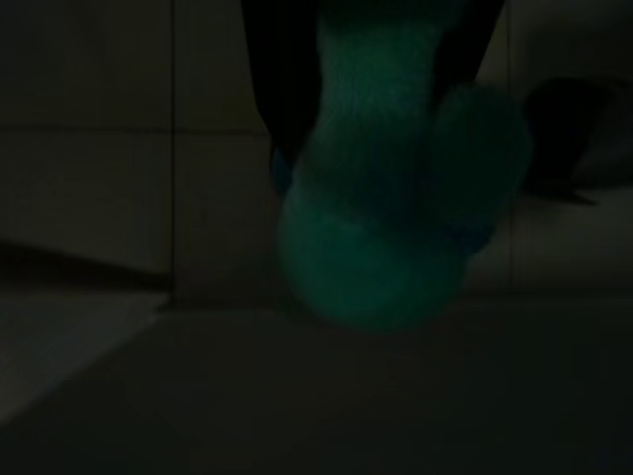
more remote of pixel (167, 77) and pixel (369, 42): Pixel (167, 77).
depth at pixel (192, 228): 645 mm.
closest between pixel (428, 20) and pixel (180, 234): Pixel (428, 20).
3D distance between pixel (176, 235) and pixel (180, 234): 7 mm.
